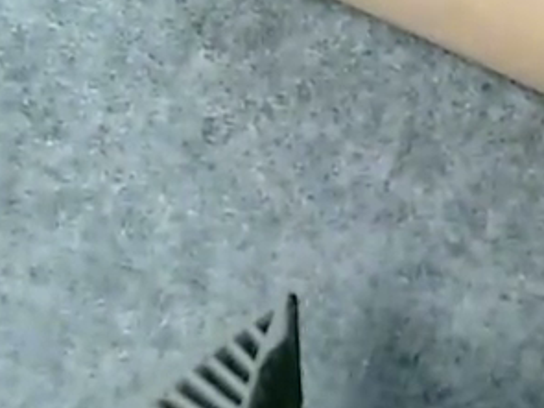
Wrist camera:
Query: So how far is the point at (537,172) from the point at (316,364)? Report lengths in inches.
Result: 2.3 inches
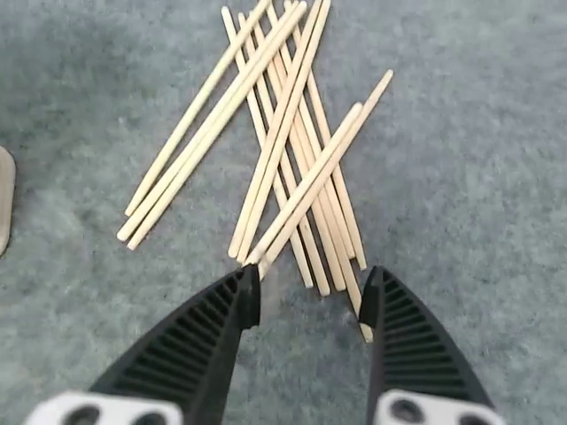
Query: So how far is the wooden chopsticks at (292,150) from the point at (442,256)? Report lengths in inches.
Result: 4.2 inches
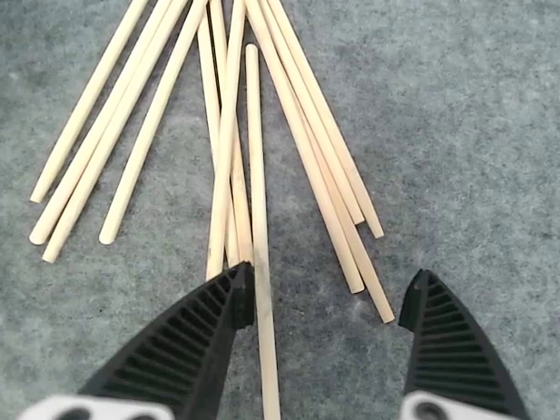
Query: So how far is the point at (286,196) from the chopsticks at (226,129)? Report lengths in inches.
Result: 1.5 inches
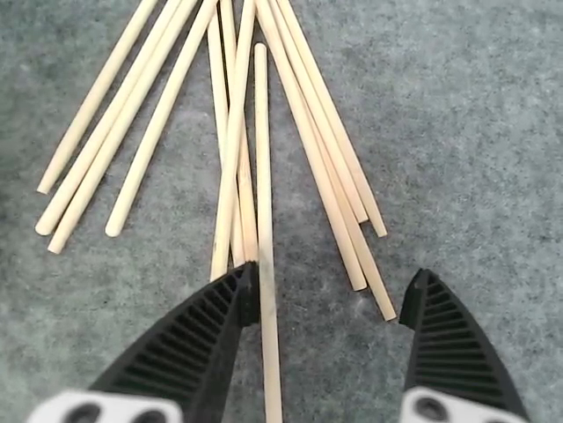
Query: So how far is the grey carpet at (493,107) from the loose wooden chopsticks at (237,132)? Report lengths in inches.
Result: 4.6 inches
